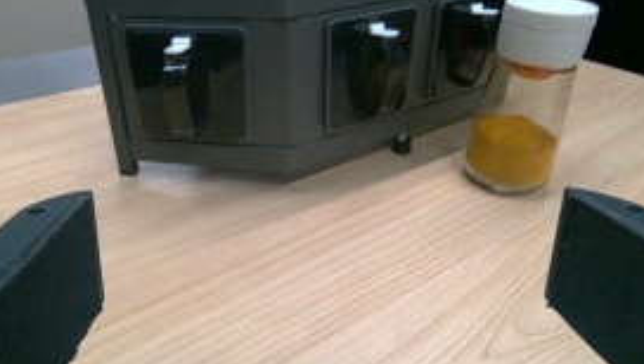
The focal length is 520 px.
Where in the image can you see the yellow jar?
(529, 95)

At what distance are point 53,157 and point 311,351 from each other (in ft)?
1.003

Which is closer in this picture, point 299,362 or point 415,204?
point 299,362

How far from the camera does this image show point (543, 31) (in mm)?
348

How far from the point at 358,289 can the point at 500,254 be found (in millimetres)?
105

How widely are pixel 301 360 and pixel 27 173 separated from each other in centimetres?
29.6

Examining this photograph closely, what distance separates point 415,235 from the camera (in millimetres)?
365

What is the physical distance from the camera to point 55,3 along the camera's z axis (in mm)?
1469

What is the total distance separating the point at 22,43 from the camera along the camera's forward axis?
146.1 centimetres

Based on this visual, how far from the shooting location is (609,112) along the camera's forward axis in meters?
0.567

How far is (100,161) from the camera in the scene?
433mm

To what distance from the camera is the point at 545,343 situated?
0.288 m

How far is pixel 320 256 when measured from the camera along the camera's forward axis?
340 mm

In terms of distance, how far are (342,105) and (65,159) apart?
249 mm

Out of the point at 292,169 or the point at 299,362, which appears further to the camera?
the point at 292,169

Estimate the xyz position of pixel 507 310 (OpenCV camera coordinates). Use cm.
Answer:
(10.6, 7.5, 31.0)

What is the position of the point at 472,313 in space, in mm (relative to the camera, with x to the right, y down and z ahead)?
(85, 75, 305)

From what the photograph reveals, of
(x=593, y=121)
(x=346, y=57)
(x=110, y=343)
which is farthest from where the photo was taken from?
(x=593, y=121)

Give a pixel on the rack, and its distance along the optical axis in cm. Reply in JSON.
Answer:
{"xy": [299, 50], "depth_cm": 33.6}
